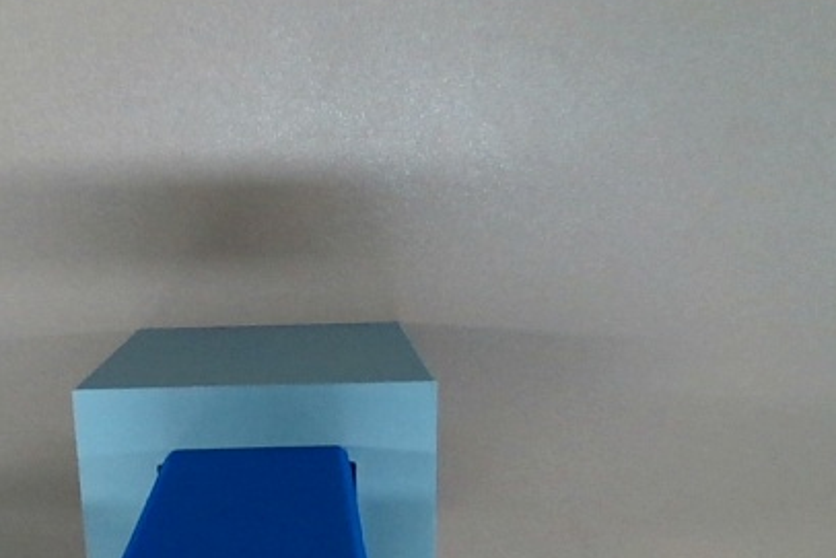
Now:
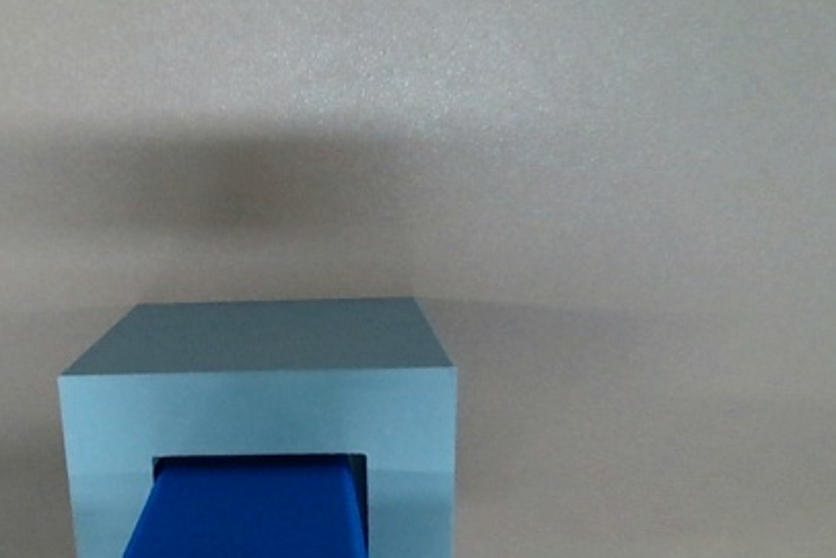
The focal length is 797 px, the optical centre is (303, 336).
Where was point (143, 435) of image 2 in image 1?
[148, 444]
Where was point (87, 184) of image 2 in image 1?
[90, 231]
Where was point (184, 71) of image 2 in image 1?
[179, 129]
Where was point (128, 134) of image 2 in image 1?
[128, 186]
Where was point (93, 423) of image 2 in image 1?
[105, 438]
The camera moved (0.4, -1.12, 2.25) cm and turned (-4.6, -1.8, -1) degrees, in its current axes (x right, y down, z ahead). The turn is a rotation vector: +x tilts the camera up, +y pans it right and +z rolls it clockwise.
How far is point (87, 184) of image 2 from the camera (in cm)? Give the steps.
Match in image 1: (90, 231)
Lens distortion: small
With the camera's turn undone = (90, 231) rotated by (4.6, 1.8, 1) degrees = (116, 163)
Shift in x = 116 - 87 = 29 px
Pixels from centre = 116 - 303 = -187 px
Depth = (focal length · move right - pixels from centre · move ahead) / shift = (797 · 0.4 - (-187) · 2.25) / 29 = (318.8 - (-420.75)) / 29 = 739.55 / 29 = 25.5 cm
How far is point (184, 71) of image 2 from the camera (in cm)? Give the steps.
Match in image 1: (179, 129)
Lens distortion: small
With the camera's turn undone = (179, 129) rotated by (4.6, 1.8, 1) degrees = (206, 58)
Shift in x = 206 - 184 = 22 px
Pixels from centre = 206 - 303 = -97 px
Depth = (focal length · move right - pixels from centre · move ahead) / shift = (797 · 0.4 - (-97) · 2.25) / 22 = (318.8 - (-218.25)) / 22 = 537.05 / 22 = 24.4 cm
